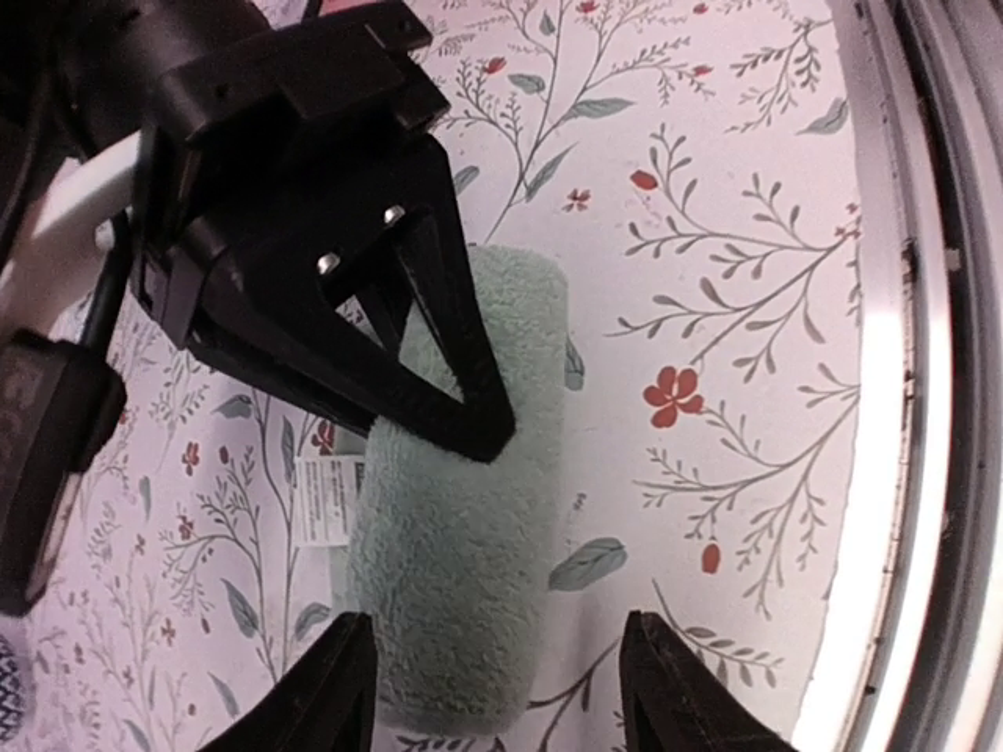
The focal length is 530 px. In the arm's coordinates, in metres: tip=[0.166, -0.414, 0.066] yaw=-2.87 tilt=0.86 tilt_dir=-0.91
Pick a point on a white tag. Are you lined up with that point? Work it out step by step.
White tag: pixel (329, 481)
Spot straight below the gripper: (582, 606)
Offset right in the image ≈ -0.097 m
Offset up in the image ≈ 0.042 m
Image right, in the arm's axes = (cos(yaw), sin(yaw)) = (cos(-2.87), sin(-2.87)) = (-0.963, -0.268)
Image up, in the arm's axes = (-sin(yaw), cos(yaw)) = (0.268, -0.963)
Move = offset right × image right + offset up × image up = -0.097 × (-0.963, -0.268) + 0.042 × (0.268, -0.963) = (0.105, -0.014) m
Target = tip + move = (0.166, -0.414) + (0.105, -0.014) = (0.271, -0.428) m
Length of the move = √(0.105² + (-0.014)²) = 0.106 m
Lined up (within 0.02 m)? 0.106 ≥ 0.02, so no
